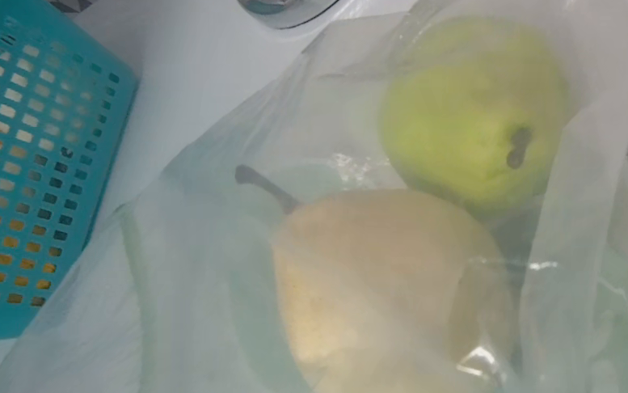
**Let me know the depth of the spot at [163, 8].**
around 52.0 centimeters

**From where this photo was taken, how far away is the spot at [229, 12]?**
around 44.3 centimeters

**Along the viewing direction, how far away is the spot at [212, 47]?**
around 44.4 centimeters

